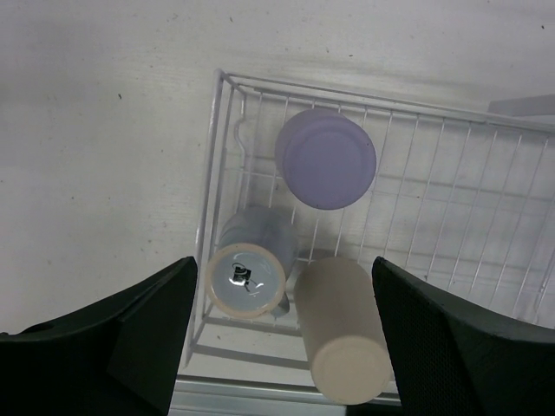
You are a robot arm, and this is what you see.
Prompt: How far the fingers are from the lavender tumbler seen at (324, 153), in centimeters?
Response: Something like 9.1 centimeters.

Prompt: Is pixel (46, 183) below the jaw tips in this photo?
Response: No.

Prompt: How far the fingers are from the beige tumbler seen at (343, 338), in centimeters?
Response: Something like 13.0 centimeters.

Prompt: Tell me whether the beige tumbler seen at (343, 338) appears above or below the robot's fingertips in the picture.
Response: The beige tumbler seen at (343, 338) appears below the robot's fingertips in the picture.

